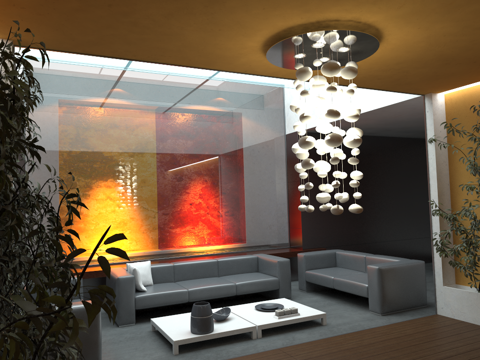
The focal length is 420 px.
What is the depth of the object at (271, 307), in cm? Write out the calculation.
Opposite edges: (254, 307), (284, 307)
Actual span ≈ 39.6 cm
Span in pixels = 284 − 254 = 30 px
Distance = focal length × actual span / span in pixels = 420 × 39.6 / 30 = 554.4 cm
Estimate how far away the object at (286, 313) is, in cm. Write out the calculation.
Opposite edges: (274, 315), (298, 310)
Actual span ≈ 30.4 cm
Span in pixels = √((298 − 274)² + (315 − 310)²) = 25 px
Distance = focal length × actual span / span in pixels = 420 × 30.4 / 25 = 510.7 cm
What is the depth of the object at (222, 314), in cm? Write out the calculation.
Opposite edges: (213, 318), (230, 309)
Actual span ≈ 23.9 cm
Span in pixels = √((230 − 213)² + (318 − 309)²) = 19 px
Distance = focal length × actual span / span in pixels = 420 × 23.9 / 19 = 528.3 cm
